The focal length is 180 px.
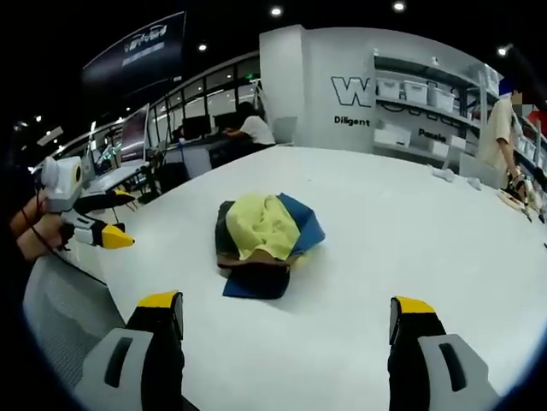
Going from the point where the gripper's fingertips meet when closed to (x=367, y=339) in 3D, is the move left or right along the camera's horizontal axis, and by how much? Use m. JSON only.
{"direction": "right", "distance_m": 0.082}

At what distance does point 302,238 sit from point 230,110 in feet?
13.157

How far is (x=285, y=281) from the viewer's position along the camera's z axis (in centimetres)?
23.7

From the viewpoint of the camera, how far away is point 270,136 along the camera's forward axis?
213.4 centimetres

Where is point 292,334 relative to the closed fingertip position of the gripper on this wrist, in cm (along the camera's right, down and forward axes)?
(-0.1, 7.9, 4.3)

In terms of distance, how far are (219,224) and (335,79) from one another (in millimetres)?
2744

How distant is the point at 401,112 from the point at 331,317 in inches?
107.78

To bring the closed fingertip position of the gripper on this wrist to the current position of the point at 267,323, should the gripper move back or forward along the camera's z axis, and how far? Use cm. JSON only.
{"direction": "forward", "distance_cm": 5.7}

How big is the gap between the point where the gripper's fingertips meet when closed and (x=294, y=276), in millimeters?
125

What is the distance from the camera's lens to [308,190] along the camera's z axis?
50.4 cm

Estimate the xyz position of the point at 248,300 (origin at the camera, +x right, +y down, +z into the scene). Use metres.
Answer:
(-0.046, 0.113, 0.215)

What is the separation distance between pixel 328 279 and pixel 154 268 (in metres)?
0.302

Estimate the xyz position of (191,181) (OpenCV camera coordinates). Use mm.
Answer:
(-382, -139, 674)

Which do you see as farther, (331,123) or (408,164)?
(331,123)

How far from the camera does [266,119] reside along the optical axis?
2.344 meters

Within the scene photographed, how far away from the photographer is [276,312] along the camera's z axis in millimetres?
198

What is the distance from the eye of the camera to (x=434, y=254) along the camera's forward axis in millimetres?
242

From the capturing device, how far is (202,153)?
6.591 ft

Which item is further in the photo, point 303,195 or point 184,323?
point 303,195

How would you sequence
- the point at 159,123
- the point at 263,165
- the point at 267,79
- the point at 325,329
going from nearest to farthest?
the point at 325,329 → the point at 263,165 → the point at 267,79 → the point at 159,123

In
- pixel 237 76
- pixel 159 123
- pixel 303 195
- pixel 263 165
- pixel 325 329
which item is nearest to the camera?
pixel 325 329

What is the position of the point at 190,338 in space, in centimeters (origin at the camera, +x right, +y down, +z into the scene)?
(-11.4, 15.0, 15.9)

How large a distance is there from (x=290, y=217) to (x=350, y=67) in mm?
2759

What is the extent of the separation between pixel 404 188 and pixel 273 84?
249.6 cm

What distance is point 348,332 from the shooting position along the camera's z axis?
16.4cm

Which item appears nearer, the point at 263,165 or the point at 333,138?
the point at 263,165

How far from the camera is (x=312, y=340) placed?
163 millimetres
